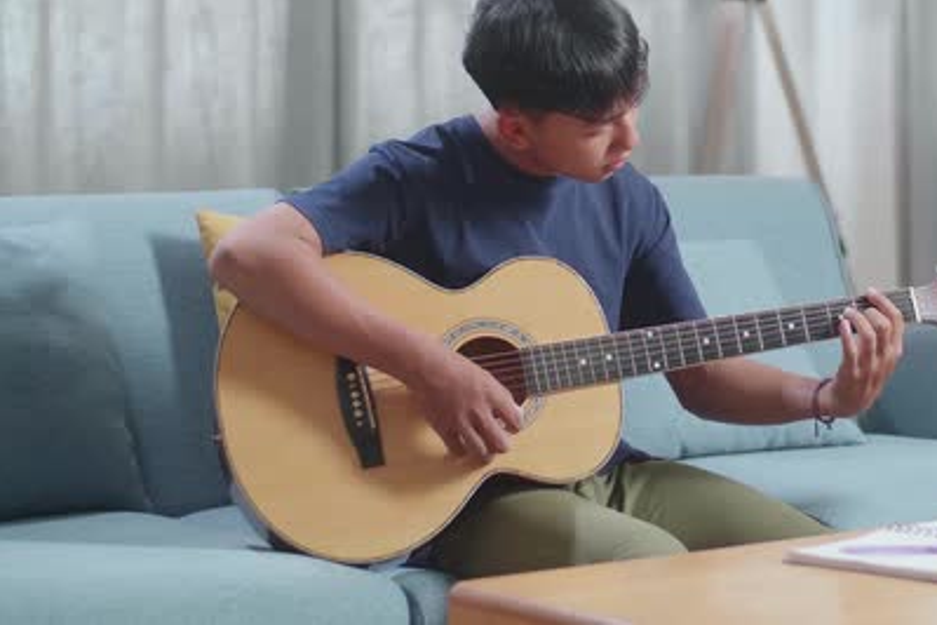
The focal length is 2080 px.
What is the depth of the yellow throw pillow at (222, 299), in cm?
234.6
